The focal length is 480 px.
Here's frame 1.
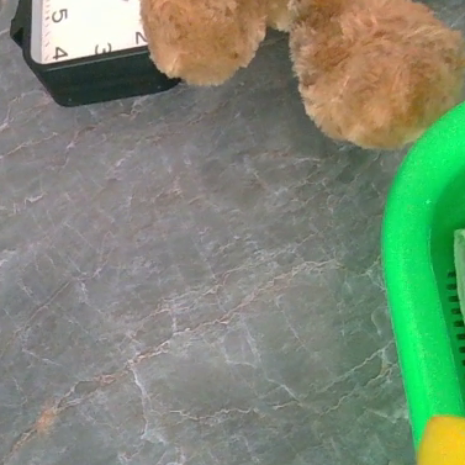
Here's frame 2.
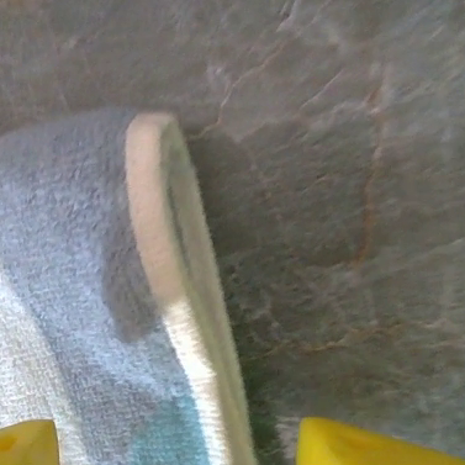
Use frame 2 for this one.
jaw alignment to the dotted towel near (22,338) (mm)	left: 35; up: 9
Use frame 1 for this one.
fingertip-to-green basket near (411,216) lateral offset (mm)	right: 87
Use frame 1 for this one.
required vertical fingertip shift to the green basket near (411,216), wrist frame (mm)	up: 9
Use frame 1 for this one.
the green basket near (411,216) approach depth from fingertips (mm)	99
